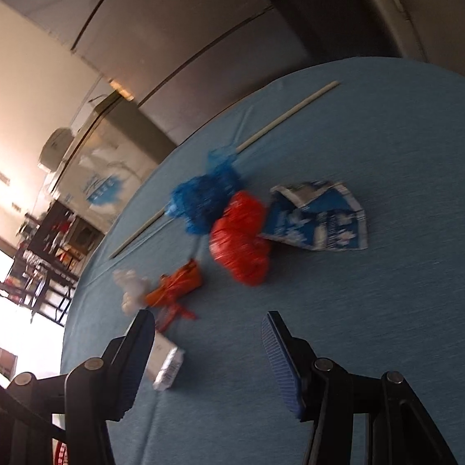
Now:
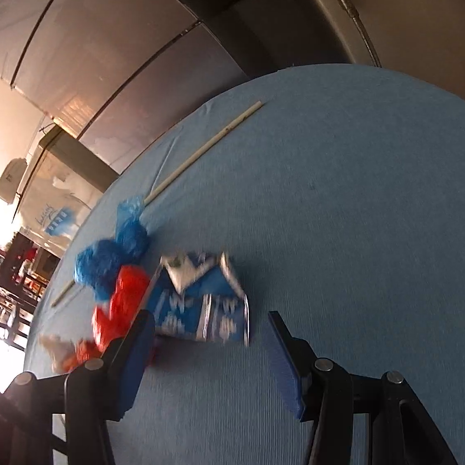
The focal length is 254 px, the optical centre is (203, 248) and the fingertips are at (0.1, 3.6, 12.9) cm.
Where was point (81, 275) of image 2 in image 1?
[182, 204]
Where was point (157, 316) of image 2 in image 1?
[280, 229]
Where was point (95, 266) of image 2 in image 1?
[198, 197]
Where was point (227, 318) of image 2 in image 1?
[345, 229]
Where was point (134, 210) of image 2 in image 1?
[227, 157]
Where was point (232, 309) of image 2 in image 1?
[350, 222]
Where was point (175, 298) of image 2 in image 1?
[295, 216]
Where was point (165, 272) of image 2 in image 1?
[281, 197]
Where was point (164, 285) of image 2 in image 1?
[281, 206]
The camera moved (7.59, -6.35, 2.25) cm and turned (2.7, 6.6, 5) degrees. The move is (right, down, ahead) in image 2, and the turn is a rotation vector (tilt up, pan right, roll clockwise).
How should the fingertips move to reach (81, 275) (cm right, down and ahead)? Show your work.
Same point in image 1: (182, 204)
Lens distortion: too large to triangulate
Depth ≈ 27.0 cm
Right of the camera ≈ -14.1 cm
Down from the camera ≈ 3.1 cm
From the fingertips = (right, down, depth) - fingertips = (-14.1, 3.1, 27.0) - (0.1, 3.6, 12.9) = (-14.2, -0.5, 14.1) cm
Is that point where the fingertips would close? no
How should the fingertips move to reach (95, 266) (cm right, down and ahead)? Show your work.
Same point in image 1: (198, 197)
Lens distortion: too large to triangulate
Depth ≈ 27.2 cm
Right of the camera ≈ -12.3 cm
Down from the camera ≈ 2.1 cm
From the fingertips = (right, down, depth) - fingertips = (-12.3, 2.1, 27.2) - (0.1, 3.6, 12.9) = (-12.4, -1.5, 14.3) cm
Is that point where the fingertips would close? no
